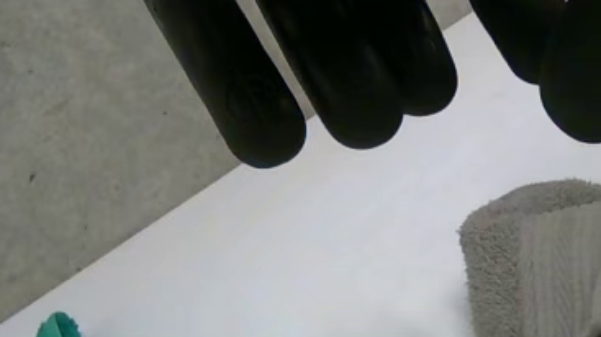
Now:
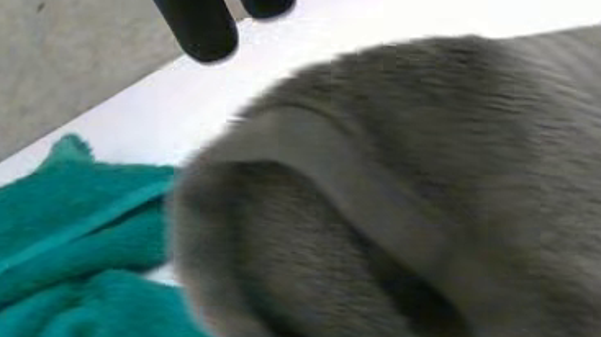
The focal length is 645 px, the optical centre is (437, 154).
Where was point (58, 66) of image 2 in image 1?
[47, 232]
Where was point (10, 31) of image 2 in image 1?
[1, 203]
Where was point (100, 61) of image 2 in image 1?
[90, 223]
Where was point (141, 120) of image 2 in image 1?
[129, 287]
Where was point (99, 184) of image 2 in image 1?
out of view
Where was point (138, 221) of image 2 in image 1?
out of view
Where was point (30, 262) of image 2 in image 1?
out of view
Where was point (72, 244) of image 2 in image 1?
out of view
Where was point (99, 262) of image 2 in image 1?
out of view
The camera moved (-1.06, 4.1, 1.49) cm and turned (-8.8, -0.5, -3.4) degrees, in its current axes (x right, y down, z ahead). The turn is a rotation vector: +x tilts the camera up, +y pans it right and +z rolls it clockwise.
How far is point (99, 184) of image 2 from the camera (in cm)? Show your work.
In image 1: out of view, so can't triangulate
Estimated depth ≈ 31.8 cm
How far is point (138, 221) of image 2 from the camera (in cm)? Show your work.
In image 1: out of view, so can't triangulate
Estimated depth ≈ 31.5 cm
